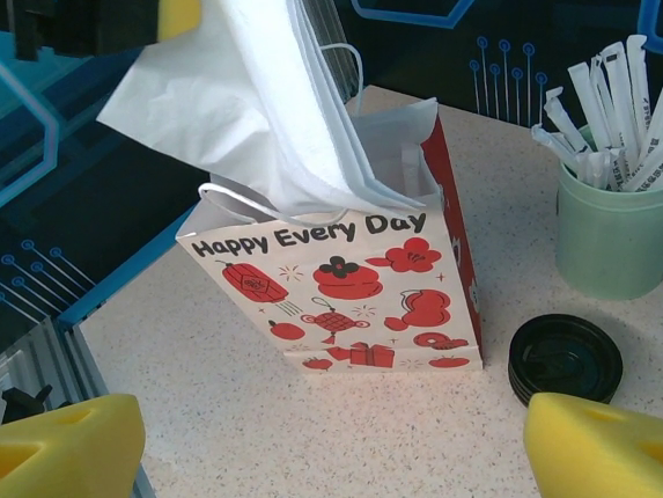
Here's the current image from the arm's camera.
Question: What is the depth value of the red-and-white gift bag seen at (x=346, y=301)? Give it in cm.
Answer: The camera is 39.6 cm from the red-and-white gift bag seen at (x=346, y=301).

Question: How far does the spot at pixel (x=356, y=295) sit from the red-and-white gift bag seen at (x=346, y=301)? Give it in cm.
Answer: Close to 1.4 cm.

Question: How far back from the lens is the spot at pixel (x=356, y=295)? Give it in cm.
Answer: Roughly 38.8 cm.

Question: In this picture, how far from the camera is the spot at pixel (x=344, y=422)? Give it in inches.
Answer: About 19.3 in from the camera.

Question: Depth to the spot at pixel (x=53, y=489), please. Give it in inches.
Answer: I'd estimate 2.6 in.

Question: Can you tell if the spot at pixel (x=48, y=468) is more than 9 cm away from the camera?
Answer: no

